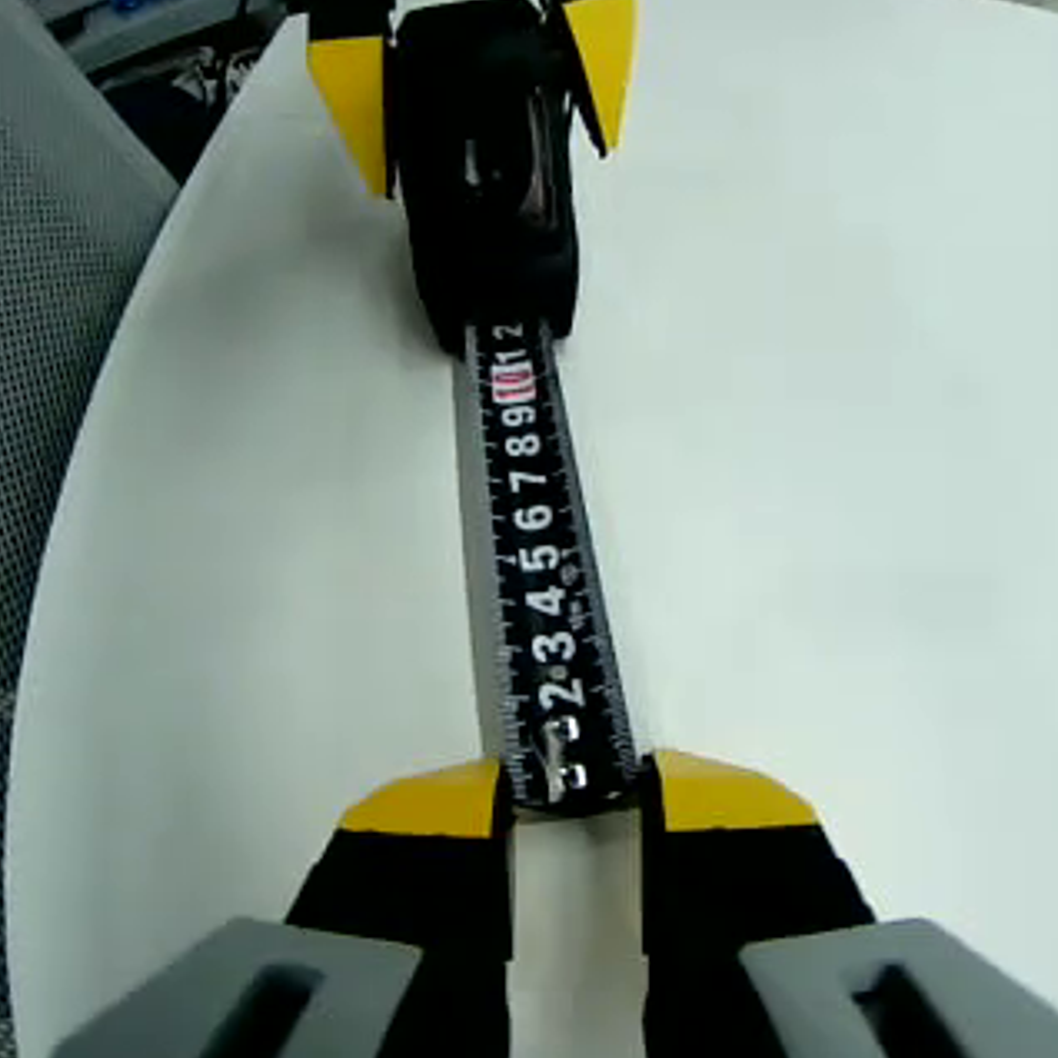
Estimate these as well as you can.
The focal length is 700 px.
Q1. What's the grasp width for the tape measure?
A1. 2.2 cm

Q2. Estimate the distance from the camera to the tape measure.
A2. 11.8 cm

